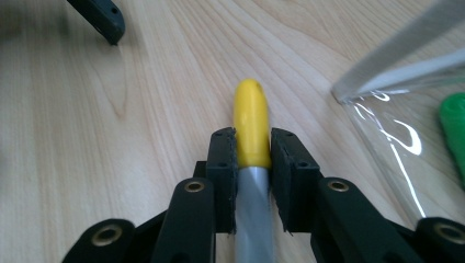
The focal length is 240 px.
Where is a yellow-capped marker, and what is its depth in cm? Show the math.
Position in the image: (250, 106)
Opposite edges: (234, 125), (268, 123)
Apparent size = √((268 - 234)² + (125 - 123)²) = 34 px
Physical size ≈ 1.4 cm
Distance from the camera = focal length × physical size / apparent size = 240 × 1.4 / 34 = 9.9 cm
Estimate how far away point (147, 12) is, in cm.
16.0
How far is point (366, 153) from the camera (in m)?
0.116
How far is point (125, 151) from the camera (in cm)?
11.5
